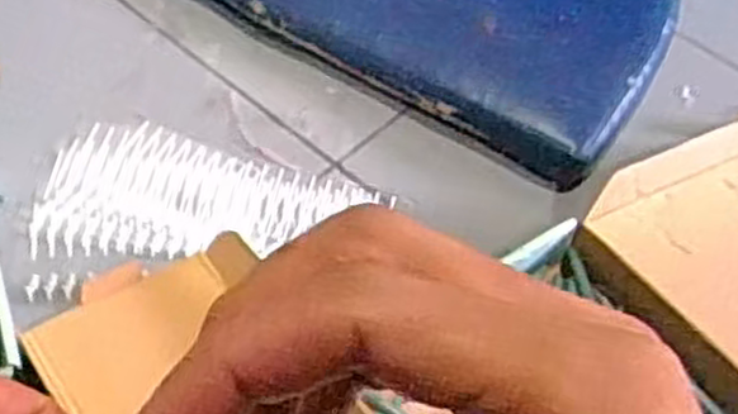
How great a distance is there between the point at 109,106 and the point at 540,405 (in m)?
0.75

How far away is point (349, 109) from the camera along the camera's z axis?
35.58 inches

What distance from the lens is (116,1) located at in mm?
934

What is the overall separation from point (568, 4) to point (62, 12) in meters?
0.48

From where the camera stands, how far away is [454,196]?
2.813 ft

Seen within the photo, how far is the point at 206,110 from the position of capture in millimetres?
870

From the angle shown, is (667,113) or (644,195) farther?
(667,113)

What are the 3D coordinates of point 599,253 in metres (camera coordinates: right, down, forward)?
(0.178, 0.036, 0.800)

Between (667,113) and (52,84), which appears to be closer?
(52,84)

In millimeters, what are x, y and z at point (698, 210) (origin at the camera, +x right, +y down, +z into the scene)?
(267, 2, 844)

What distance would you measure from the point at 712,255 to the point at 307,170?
1.088 feet

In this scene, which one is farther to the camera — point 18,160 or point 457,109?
point 457,109

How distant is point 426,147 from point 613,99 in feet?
0.54

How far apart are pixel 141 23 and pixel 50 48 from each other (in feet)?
0.31

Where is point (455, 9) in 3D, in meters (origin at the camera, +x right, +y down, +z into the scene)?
(0.081, -0.188, 0.933)

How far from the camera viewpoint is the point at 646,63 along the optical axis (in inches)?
36.13

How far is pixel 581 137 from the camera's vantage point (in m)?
0.86

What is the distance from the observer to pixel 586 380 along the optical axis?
6.32 inches

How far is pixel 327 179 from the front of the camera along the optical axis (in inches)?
33.29

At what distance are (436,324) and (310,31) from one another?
79.1 cm

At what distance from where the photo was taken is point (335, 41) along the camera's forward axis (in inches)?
36.57
